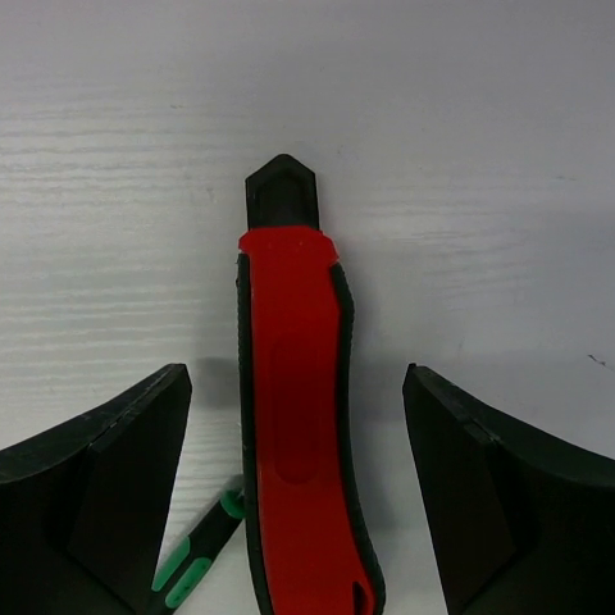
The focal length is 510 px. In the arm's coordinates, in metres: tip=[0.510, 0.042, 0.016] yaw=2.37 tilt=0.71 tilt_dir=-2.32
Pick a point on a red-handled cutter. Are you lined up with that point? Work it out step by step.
Red-handled cutter: pixel (299, 424)
Where the gripper would land if lowered straight down: (294, 375)
Error right in the picture ≈ 0.001 m
Error up in the picture ≈ -0.007 m
Picture right, in the arm's axes = (cos(yaw), sin(yaw)) = (cos(2.37), sin(2.37)) = (-0.717, 0.697)
Picture up, in the arm's axes = (-sin(yaw), cos(yaw)) = (-0.697, -0.717)
Move = error right × picture right + error up × picture up = 0.001 × (-0.717, 0.697) + (-0.007) × (-0.697, -0.717) = (0.004, 0.006) m
Goal = tip + move = (0.510, 0.042) + (0.004, 0.006) = (0.514, 0.048) m
Distance to move = √(0.004² + 0.006²) = 0.007 m
Lined up (within 0.02 m)? 0.007 < 0.02, so yes
